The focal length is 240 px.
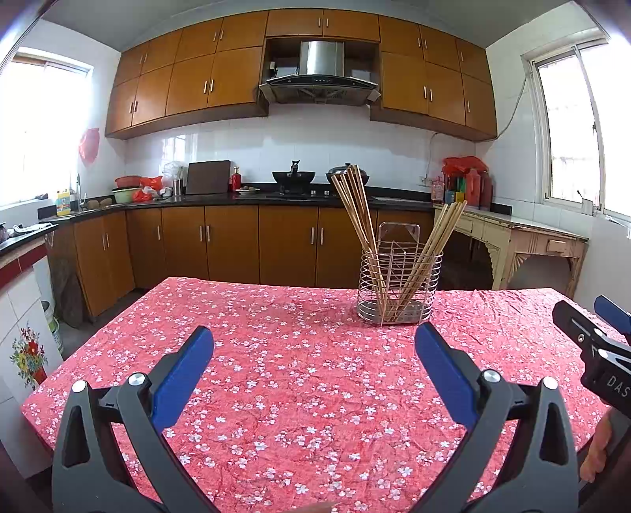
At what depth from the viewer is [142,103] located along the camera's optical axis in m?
1.406

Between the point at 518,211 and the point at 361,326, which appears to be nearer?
the point at 361,326

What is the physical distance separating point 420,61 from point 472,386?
7.253ft

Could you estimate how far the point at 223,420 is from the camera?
0.654ft

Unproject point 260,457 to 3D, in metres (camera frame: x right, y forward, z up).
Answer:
(-0.050, 0.163, -0.185)

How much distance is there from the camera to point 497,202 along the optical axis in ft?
5.470

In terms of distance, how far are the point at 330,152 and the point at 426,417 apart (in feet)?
6.641

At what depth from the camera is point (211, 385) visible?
246 mm

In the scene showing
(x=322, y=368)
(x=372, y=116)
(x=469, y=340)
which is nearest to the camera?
(x=322, y=368)

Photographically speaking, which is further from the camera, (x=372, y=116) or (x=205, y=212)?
(x=372, y=116)

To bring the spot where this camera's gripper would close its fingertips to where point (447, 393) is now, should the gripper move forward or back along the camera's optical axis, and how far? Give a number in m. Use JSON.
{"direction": "back", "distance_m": 0.058}

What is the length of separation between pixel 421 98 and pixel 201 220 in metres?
1.864

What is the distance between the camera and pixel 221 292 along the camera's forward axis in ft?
1.627

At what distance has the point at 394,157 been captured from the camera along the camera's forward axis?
194.2 centimetres

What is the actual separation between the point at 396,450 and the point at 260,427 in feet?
0.456

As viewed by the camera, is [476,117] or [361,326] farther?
[476,117]

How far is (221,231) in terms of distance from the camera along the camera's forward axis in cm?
153.3

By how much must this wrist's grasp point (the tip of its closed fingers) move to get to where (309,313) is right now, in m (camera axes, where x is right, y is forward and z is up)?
(-0.011, 0.307, -0.070)

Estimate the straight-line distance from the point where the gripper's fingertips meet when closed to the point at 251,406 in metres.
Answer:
0.176

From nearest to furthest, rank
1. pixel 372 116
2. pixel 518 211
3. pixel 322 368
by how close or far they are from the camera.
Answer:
pixel 322 368
pixel 518 211
pixel 372 116

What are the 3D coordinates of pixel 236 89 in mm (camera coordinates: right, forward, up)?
(-584, 1432, 1242)

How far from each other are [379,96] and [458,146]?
998mm

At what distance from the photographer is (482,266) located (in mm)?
1296

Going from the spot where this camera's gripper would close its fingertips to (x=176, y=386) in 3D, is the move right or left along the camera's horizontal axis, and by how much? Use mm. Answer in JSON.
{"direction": "left", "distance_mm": 52}

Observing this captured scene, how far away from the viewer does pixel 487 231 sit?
2.919ft

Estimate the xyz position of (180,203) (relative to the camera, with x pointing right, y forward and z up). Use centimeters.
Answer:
(-93.5, 148.3, 36.9)

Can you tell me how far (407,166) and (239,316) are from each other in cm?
203.4
